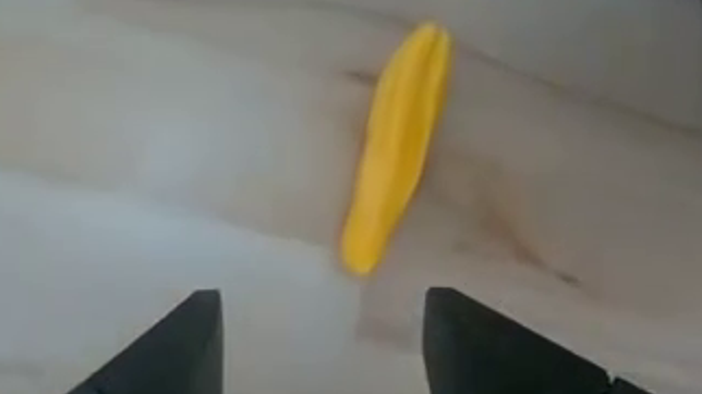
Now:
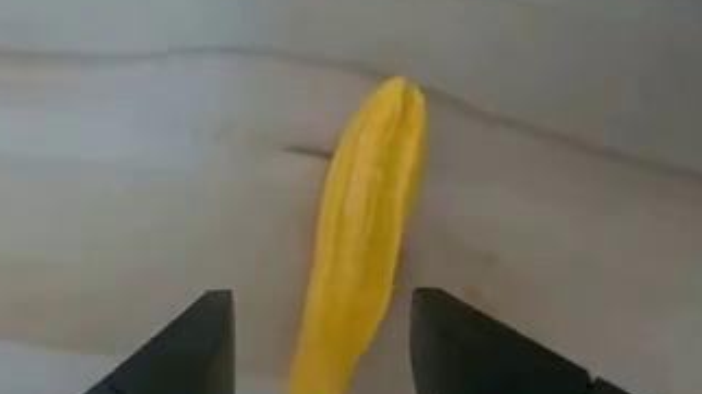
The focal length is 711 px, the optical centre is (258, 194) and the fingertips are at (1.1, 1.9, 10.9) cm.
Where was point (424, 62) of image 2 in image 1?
[448, 19]
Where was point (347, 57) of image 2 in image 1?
[394, 13]
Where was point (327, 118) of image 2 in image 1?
[374, 53]
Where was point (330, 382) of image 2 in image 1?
[374, 238]
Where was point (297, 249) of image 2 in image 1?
[350, 145]
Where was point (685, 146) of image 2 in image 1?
[645, 96]
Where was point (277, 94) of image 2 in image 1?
[340, 35]
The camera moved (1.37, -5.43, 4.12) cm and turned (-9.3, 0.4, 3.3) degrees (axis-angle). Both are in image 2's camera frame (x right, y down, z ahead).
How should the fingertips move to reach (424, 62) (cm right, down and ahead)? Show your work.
Same point in image 1: (448, 19)
Lens distortion: small
Without the rotation = (448, 19) rotated by (9.3, -0.4, -3.3) degrees = (439, -121)
Disparity in y = -121 - 62 = -183 px
Pixels from centre = -121 - 194 = -315 px
Depth = (focal length * move down - pixels from centre * move ahead) / disparity = (711 * (-5.43) - (-315) * 4.12) / (-183) = (-3860.73 - (-1297.8)) / (-183) = -2562.93 / (-183) = 14.0 cm
Right of the camera = (x - centre x) * depth / focal length = (424 - 258) * 14.0 / 711 = 3.3 cm
Down from the camera = (y - centre y) * depth / focal length = (62 - 194) * 14.0 / 711 = -2.6 cm
From the fingertips = (right, down, depth) - fingertips = (3.3, -2.6, 14.0) - (1.1, 1.9, 10.9) = (2.2, -4.5, 3.1) cm
Between the fingers? no
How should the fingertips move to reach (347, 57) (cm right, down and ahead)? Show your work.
Same point in image 1: (394, 13)
Lens distortion: small
Without the rotation = (394, 13) rotated by (9.3, -0.4, -3.3) degrees = (382, -124)
Disparity in y = -124 - 57 = -181 px
Pixels from centre = -124 - 194 = -318 px
Depth = (focal length * move down - pixels from centre * move ahead) / disparity = (711 * (-5.43) - (-318) * 4.12) / (-181) = (-3860.73 - (-1310.16)) / (-181) = -2550.57 / (-181) = 14.1 cm
Right of the camera = (x - centre x) * depth / focal length = (347 - 258) * 14.1 / 711 = 1.8 cm
Down from the camera = (y - centre y) * depth / focal length = (57 - 194) * 14.1 / 711 = -2.7 cm
From the fingertips = (right, down, depth) - fingertips = (1.8, -2.7, 14.1) - (1.1, 1.9, 10.9) = (0.7, -4.6, 3.2) cm
Between the fingers? no
